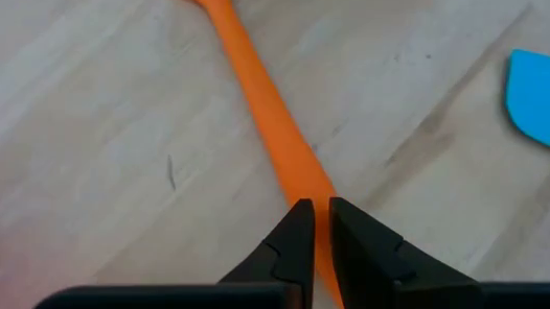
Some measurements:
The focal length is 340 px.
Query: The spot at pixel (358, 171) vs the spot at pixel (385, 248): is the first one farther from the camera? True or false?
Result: True.
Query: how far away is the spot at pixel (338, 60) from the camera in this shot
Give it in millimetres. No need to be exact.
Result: Approximately 139 mm.
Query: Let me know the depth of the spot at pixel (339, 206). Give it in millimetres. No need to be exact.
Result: It's 98 mm away.
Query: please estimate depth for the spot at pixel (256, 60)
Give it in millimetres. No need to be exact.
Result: Depth: 136 mm.
